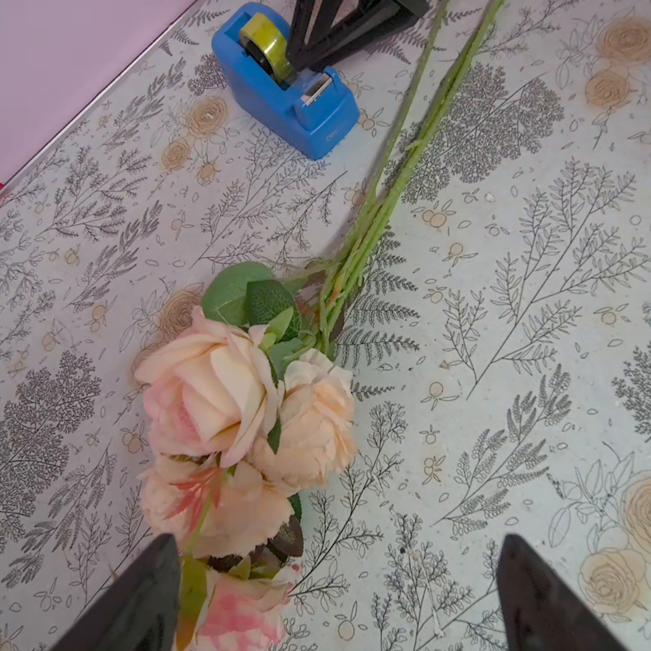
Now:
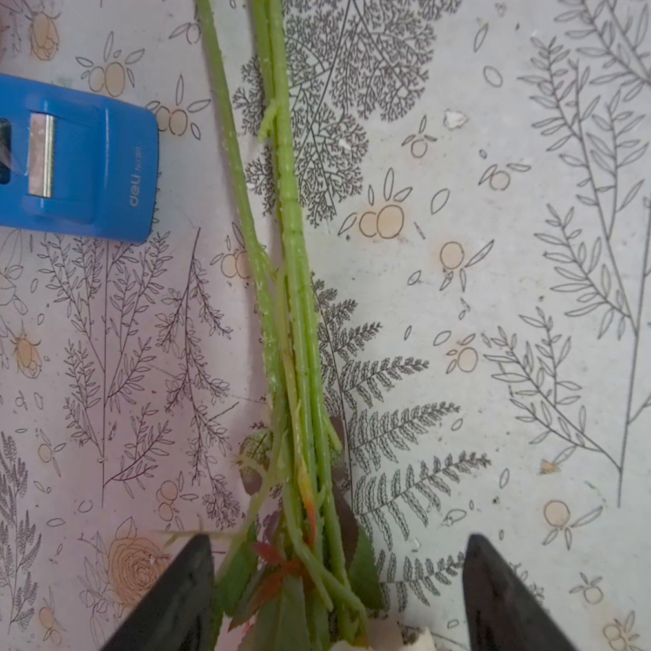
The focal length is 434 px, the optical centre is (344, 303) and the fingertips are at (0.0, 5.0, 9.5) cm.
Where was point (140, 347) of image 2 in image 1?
[276, 204]
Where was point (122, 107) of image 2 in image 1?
[352, 100]
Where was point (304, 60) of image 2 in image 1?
[441, 137]
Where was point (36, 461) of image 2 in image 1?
[167, 225]
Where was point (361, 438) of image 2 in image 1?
[362, 306]
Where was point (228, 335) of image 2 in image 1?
[327, 224]
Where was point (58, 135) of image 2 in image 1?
[325, 89]
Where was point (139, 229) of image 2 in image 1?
[318, 152]
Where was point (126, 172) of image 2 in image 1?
[333, 126]
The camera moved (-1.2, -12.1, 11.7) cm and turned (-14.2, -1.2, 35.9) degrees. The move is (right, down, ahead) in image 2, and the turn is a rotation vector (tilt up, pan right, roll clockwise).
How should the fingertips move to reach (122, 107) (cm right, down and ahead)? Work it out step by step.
In image 1: (352, 100)
Lens distortion: small, but non-square pixels can throw off triangulation
Depth ≈ 16.3 cm
Right of the camera ≈ -8.3 cm
Down from the camera ≈ -6.9 cm
From the fingertips = (right, down, depth) - fingertips = (-8.3, -6.9, 16.3) - (0.0, 5.0, 9.5) = (-8.3, -11.9, 6.8) cm
If I closed now, would that point be between the fingertips? no
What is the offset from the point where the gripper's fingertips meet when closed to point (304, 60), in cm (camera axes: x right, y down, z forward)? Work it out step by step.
In image 1: (441, 137)
Lens distortion: small
With the camera's turn undone = (441, 137) rotated by (14.2, 1.2, -35.9) degrees = (295, -31)
Shift in y = -31 - 60 = -91 px
Pixels from centre = -31 - 303 = -334 px
Depth = (focal length · move down - pixels from centre · move ahead) / shift = (434 · (-12.1) - (-334) · 11.7) / (-91) = (-5251.4 - (-3907.8)) / (-91) = -1343.6 / (-91) = 14.8 cm
Right of the camera ≈ -1.3 cm
Down from the camera ≈ -7.8 cm
From the fingertips = (right, down, depth) - fingertips = (-1.3, -7.8, 14.8) - (0.0, 5.0, 9.5) = (-1.3, -12.8, 5.3) cm
If I closed now, would that point be between the fingertips? no
